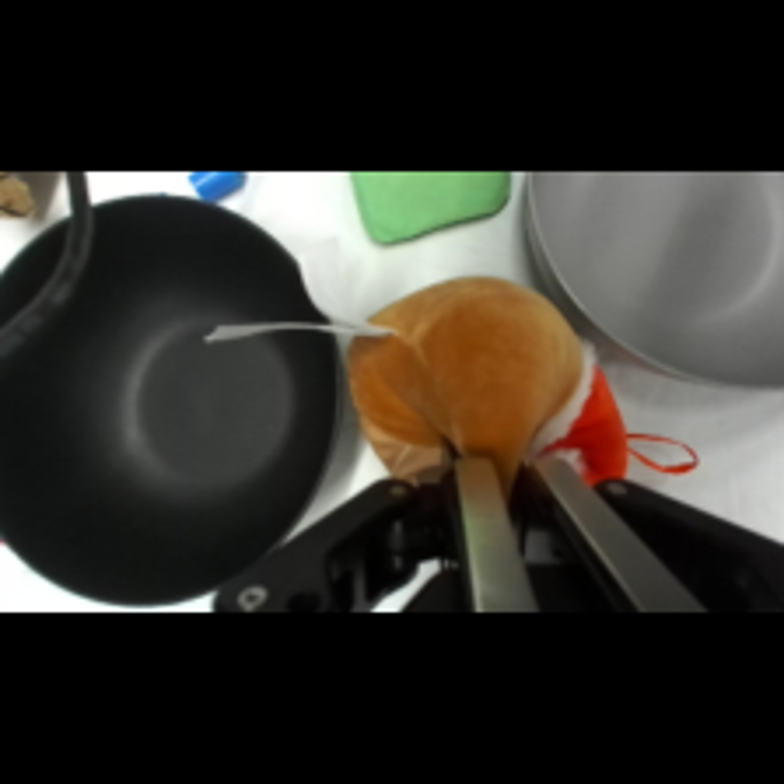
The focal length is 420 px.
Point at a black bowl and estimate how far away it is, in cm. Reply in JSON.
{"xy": [159, 393], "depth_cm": 24.1}
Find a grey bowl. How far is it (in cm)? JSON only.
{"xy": [673, 264], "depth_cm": 21.3}
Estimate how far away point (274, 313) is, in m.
0.219
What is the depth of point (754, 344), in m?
0.191
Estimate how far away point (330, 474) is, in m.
0.231
